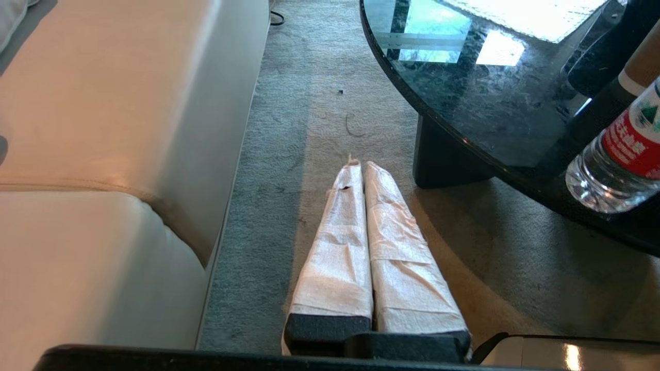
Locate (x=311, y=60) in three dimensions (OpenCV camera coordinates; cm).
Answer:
(-6.2, -45.2, 114.4)

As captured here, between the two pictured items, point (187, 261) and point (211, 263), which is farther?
point (211, 263)

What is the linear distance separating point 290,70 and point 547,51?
81.3cm

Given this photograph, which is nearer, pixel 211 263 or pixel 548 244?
pixel 211 263

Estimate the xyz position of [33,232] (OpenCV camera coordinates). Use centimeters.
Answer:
(-28.8, 3.9, 32.3)

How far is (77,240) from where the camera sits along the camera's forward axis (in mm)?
323

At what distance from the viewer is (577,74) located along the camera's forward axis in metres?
0.435

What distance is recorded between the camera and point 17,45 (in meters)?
0.459

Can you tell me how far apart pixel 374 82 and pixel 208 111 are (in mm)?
699

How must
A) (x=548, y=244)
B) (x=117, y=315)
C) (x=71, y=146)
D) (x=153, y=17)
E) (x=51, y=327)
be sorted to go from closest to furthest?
(x=51, y=327) < (x=117, y=315) < (x=71, y=146) < (x=153, y=17) < (x=548, y=244)

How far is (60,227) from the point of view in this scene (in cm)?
32.9

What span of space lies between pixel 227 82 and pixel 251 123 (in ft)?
1.290

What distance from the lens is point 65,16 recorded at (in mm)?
494

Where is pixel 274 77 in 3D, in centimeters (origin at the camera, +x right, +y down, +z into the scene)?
(-18.3, -37.6, 109.3)

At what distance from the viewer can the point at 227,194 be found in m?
0.595

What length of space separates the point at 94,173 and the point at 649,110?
517 mm

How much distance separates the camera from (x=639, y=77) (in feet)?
1.315

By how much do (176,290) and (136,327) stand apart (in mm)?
90

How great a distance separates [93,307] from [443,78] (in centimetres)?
45.9

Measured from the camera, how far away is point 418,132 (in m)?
0.684

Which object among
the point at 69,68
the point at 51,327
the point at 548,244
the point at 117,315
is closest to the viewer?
the point at 51,327

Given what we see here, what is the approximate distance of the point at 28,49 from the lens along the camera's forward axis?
0.456m

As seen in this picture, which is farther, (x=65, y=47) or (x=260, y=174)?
(x=260, y=174)
